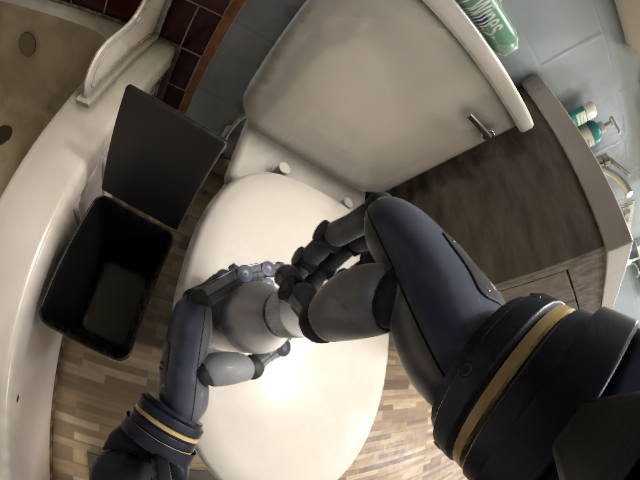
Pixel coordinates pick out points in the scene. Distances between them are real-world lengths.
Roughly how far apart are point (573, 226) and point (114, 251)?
89.6 centimetres

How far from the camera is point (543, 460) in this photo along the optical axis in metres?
0.029

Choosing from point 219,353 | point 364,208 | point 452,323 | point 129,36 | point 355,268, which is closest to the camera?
point 452,323

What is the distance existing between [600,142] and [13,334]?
1.331m

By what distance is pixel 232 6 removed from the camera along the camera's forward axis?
0.339 meters

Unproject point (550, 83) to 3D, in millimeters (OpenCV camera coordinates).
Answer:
(544, -369, 442)

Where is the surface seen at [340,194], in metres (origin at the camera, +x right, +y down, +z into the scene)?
(0.044, -0.097, 0.598)

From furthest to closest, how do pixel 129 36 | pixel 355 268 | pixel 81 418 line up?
pixel 81 418
pixel 129 36
pixel 355 268

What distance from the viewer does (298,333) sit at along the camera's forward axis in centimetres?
17.9

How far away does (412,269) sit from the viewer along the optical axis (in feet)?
0.299

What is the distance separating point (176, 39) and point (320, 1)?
1.226 ft

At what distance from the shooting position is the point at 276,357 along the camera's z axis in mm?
240

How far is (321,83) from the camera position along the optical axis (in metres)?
0.390

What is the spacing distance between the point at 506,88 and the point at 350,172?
343mm

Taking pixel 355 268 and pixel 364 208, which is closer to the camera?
pixel 355 268

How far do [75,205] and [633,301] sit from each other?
7.141ft

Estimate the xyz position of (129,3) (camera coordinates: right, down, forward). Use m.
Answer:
(-0.401, -0.498, 0.353)

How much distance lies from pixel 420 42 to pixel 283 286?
36.3cm

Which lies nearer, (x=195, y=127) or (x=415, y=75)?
(x=195, y=127)

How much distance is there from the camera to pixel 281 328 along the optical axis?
0.584ft

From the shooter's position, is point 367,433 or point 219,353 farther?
point 367,433

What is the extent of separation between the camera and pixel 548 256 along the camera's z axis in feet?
1.174

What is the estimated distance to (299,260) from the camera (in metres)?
0.183
